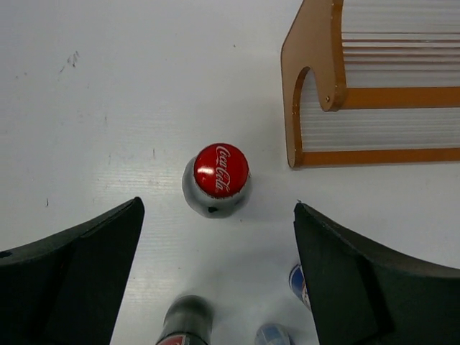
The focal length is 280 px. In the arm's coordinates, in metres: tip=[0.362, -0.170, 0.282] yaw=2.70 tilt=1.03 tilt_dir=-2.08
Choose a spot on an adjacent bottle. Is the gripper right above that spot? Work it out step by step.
Adjacent bottle: pixel (187, 326)
Spot straight below the gripper: (206, 211)
Error right in the picture: about -0.018 m
Error up in the picture: about -0.123 m
Picture right, in the arm's axes = (cos(yaw), sin(yaw)) = (cos(2.70), sin(2.70)) = (-0.904, 0.427)
Picture up, in the arm's axes = (-sin(yaw), cos(yaw)) = (-0.427, -0.904)
Move = error right * picture right + error up * picture up = -0.018 * (-0.904, 0.427) + (-0.123) * (-0.427, -0.904) = (0.069, 0.104) m
Target = tip + move = (0.362, -0.170) + (0.069, 0.104) = (0.431, -0.066) m
Length of the move = sqrt(0.069^2 + 0.104^2) = 0.125 m
Lined up (within 0.02 m)? 0.125 >= 0.02, so no
